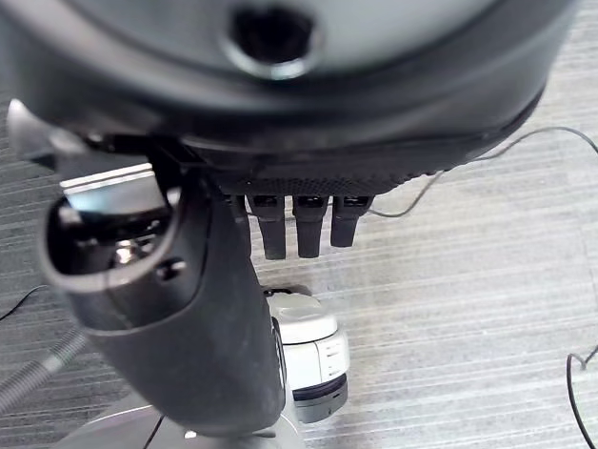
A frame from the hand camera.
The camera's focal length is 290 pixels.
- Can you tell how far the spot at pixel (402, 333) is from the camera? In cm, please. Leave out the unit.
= 56.7
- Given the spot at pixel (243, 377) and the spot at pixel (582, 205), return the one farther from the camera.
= spot at pixel (582, 205)
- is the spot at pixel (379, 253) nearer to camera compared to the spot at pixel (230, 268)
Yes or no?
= no
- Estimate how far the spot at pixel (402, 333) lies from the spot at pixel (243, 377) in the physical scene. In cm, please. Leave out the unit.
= 53.7
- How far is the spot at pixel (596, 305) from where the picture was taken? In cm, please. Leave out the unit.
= 53.6
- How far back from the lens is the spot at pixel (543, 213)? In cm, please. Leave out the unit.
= 56.2
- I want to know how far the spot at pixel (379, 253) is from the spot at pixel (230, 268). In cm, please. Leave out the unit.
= 54.9
